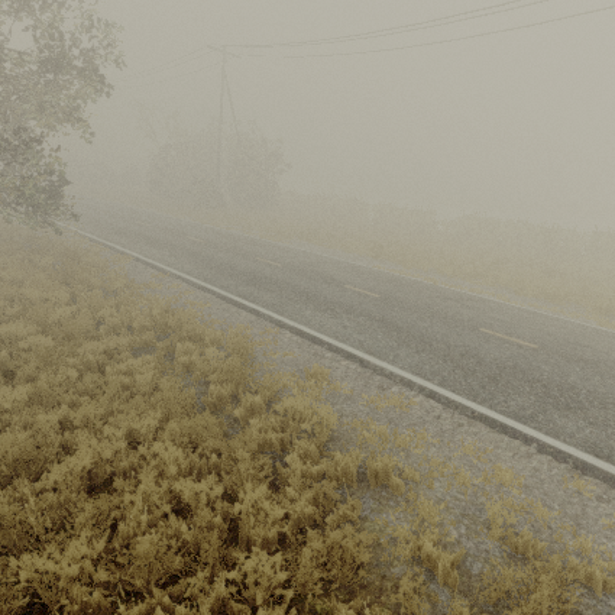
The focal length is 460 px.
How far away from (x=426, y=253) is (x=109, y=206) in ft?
79.0

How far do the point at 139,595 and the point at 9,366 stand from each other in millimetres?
6044

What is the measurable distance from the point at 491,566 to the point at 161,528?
3622 mm

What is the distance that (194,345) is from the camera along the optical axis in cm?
947

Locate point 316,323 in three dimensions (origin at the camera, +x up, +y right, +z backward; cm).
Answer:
(-41, 23, -1183)

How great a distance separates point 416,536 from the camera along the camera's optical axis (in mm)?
5156

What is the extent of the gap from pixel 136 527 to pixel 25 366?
189 inches

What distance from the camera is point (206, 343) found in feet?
33.9

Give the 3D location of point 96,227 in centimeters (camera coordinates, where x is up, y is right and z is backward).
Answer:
(409, -1090, -2463)

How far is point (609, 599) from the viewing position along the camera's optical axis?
450 centimetres

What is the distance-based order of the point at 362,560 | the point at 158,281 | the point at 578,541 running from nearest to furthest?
the point at 362,560, the point at 578,541, the point at 158,281

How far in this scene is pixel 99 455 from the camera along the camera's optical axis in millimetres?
6647

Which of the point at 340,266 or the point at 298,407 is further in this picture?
the point at 340,266

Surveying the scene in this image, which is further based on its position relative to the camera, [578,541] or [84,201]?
[84,201]

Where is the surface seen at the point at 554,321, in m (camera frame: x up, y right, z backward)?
(-0.42, 7.07, -12.93)

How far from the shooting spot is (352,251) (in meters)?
23.2

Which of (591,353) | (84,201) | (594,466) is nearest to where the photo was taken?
(594,466)

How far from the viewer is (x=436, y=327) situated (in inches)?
460

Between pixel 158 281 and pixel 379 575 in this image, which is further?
pixel 158 281
